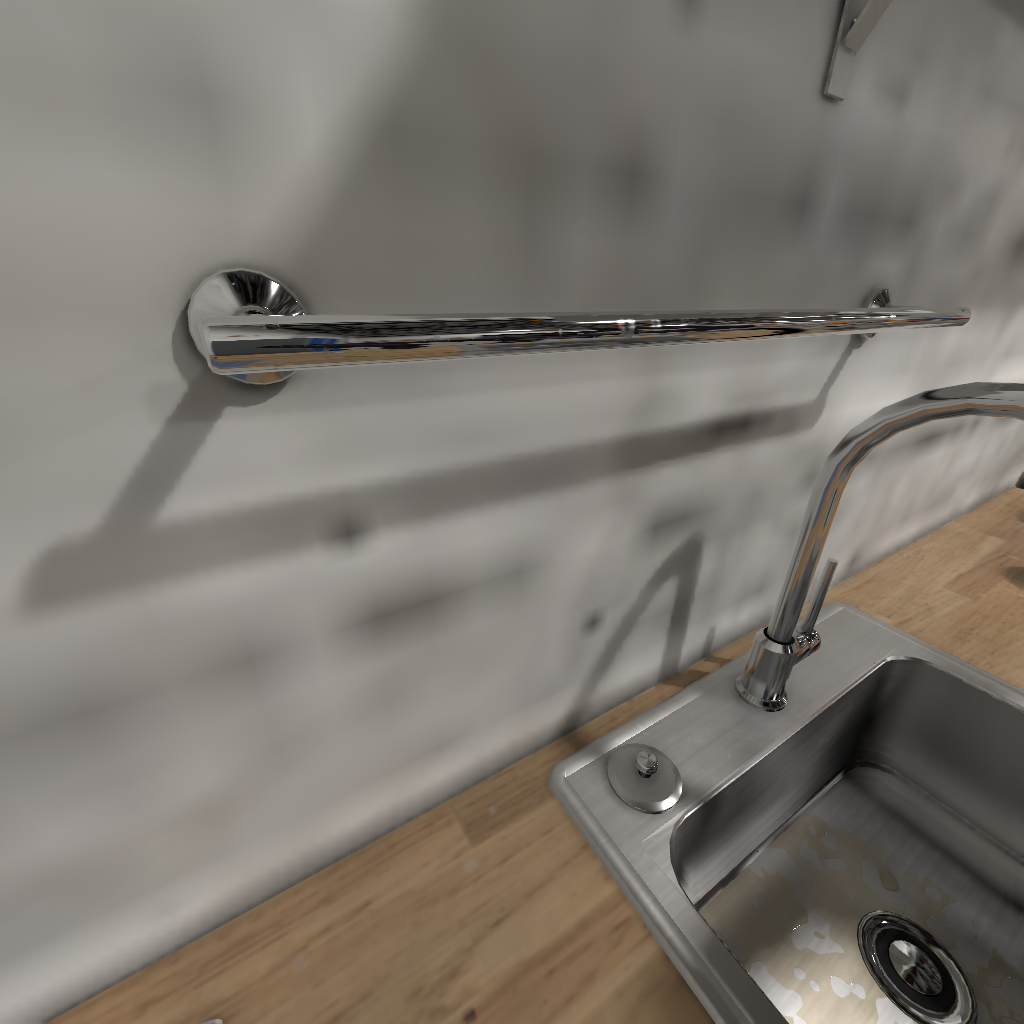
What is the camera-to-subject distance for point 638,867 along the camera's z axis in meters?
0.37

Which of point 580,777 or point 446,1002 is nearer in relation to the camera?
point 446,1002

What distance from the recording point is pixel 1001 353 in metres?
0.74

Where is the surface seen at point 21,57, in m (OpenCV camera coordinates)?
(-0.158, -0.147, 0.151)

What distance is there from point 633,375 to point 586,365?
0.05 metres

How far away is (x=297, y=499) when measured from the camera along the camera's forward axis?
25.1cm

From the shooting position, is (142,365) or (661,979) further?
(661,979)

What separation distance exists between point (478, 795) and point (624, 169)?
1.606ft

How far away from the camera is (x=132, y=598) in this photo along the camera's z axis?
22.7 centimetres

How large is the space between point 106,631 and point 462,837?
1.015ft

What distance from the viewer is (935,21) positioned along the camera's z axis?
1.216ft

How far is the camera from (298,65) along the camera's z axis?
0.612 ft

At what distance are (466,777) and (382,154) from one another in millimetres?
453

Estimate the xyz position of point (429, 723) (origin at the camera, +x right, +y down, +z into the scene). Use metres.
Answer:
(-0.065, 0.167, 0.370)

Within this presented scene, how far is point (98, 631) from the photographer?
22.5 centimetres

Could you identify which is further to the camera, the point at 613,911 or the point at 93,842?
the point at 613,911

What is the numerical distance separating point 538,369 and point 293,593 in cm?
20.0

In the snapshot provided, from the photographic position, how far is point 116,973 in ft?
1.00

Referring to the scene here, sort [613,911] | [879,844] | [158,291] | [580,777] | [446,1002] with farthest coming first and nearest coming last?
[879,844]
[580,777]
[613,911]
[446,1002]
[158,291]

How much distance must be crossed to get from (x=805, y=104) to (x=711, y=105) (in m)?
0.10

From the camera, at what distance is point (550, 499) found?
34.7 centimetres

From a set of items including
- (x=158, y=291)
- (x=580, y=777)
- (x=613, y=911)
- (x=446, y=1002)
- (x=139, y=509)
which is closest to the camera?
(x=158, y=291)

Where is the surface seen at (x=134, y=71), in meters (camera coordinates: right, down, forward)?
(-0.133, -0.155, 0.165)
